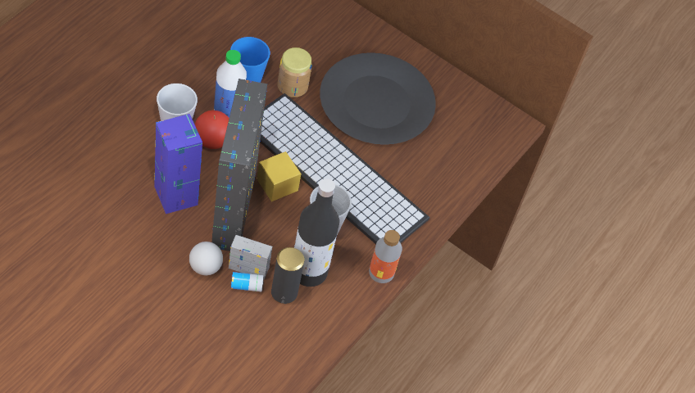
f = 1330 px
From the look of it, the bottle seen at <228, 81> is 2.76 meters from the camera.
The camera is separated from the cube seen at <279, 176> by 2.73 meters.
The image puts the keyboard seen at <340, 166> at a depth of 2.83 meters.
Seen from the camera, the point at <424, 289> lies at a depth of 3.46 meters.
